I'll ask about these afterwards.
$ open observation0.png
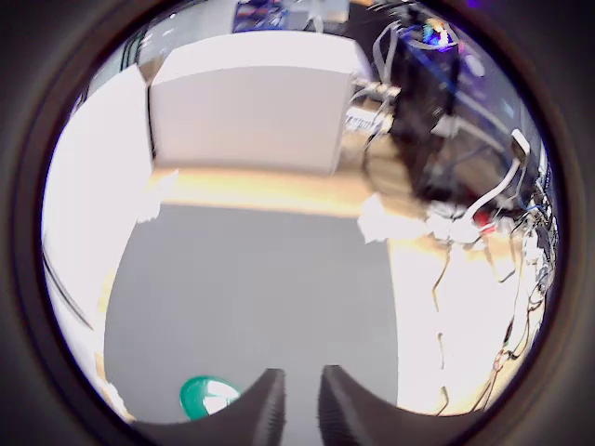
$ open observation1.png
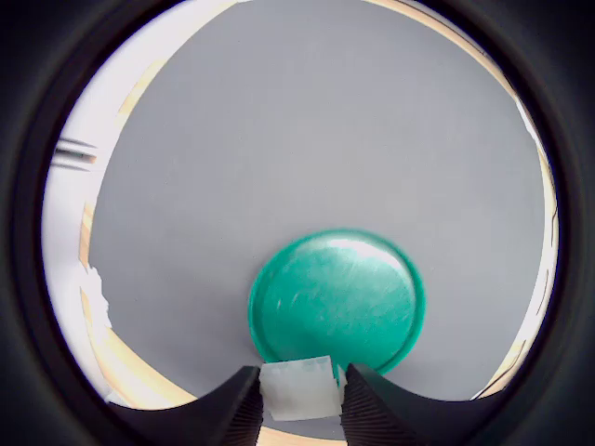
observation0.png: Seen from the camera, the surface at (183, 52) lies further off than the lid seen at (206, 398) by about 99 mm.
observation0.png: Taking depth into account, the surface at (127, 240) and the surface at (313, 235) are 297 mm apart.
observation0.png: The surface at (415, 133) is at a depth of 414 mm.
